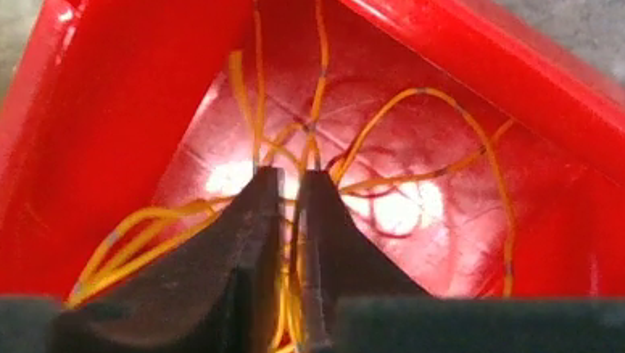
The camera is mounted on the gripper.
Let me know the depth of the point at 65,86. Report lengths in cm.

The depth is 13.7 cm.

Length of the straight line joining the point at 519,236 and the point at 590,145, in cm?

Straight line: 8.7 cm.

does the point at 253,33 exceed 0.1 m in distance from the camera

Yep

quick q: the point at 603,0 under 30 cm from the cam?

Yep

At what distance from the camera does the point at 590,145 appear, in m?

The point at 590,145 sits about 0.102 m away.

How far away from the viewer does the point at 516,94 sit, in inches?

4.0 in from the camera.

